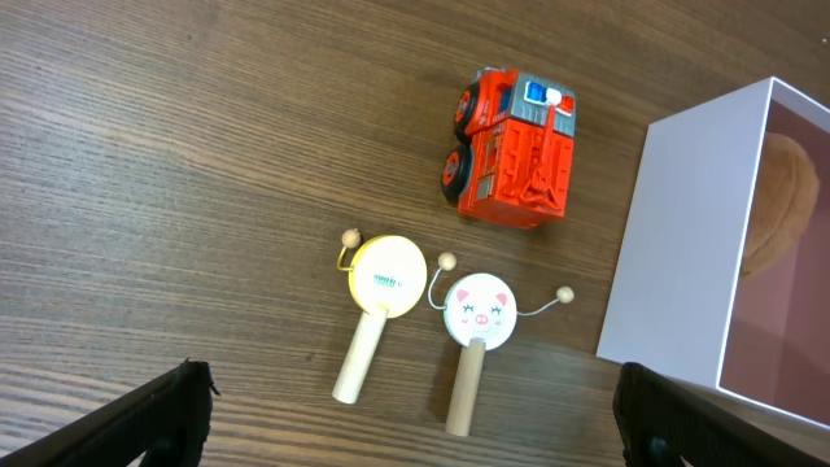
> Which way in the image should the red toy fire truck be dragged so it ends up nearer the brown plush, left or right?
Right
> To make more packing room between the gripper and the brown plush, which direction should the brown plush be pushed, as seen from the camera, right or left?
Right
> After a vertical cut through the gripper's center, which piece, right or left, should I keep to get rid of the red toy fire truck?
Left
